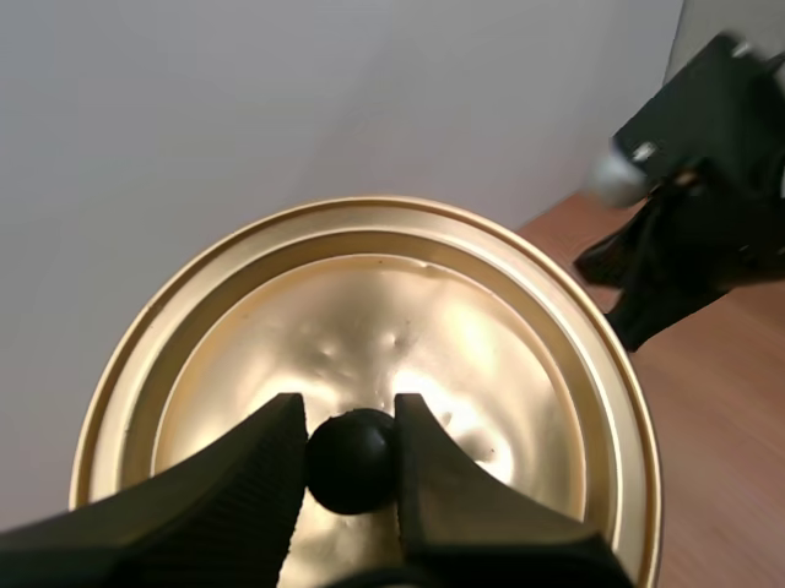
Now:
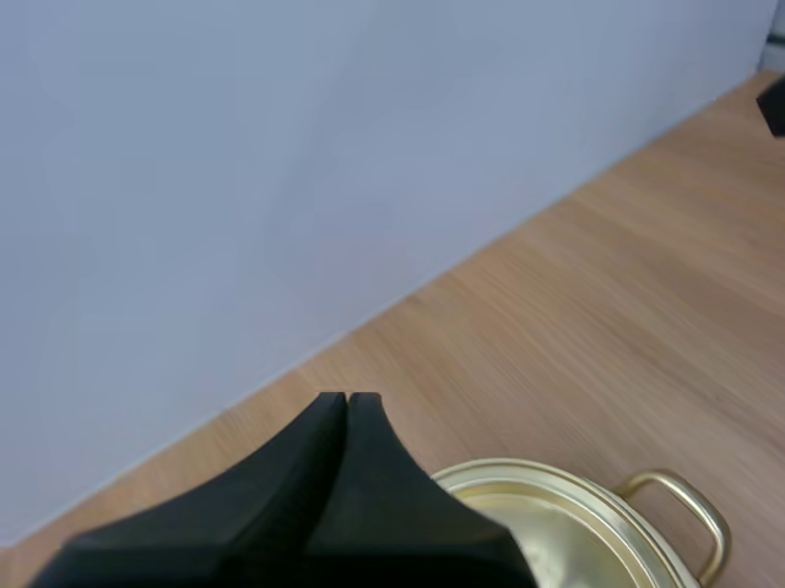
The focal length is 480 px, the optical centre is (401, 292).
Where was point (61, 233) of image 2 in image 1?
[82, 281]
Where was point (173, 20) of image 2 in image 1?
[186, 125]
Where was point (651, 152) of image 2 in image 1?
[569, 208]
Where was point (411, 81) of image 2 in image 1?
[369, 160]
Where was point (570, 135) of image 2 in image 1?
[501, 195]
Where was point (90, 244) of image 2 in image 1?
[103, 289]
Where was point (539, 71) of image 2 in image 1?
[473, 149]
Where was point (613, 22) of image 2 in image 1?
[534, 111]
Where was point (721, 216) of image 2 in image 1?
hidden
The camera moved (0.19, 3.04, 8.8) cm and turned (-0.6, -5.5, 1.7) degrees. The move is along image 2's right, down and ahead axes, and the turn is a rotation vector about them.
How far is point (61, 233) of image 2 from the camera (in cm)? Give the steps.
Same point in image 1: (82, 281)
Lens distortion: small
Corrected for the turn = (82, 281) rotated by (0.6, 5.5, -1.7) degrees = (144, 285)
Parallax in x = 144 - 61 = 83 px
Pixels from centre = 144 - 401 = -257 px
Depth = (focal length * move right - pixels from centre * move ahead) / parallax = (480 * 0.19 - (-257) * 8.8) / 83 = (91.2 - (-2261.6)) / 83 = 2352.8 / 83 = 28.3 cm
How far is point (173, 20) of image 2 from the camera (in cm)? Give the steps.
Same point in image 1: (186, 125)
Lens distortion: small
Corrected for the turn = (186, 125) rotated by (0.6, 5.5, -1.7) degrees = (234, 131)
Parallax in y = 131 - 20 = 111 px
Pixels from centre = 131 - 292 = -161 px
Depth = (focal length * move down - pixels from centre * move ahead) / parallax = (480 * 3.04 - (-161) * 8.8) / 111 = (1459.2 - (-1416.8)) / 111 = 2876 / 111 = 25.9 cm
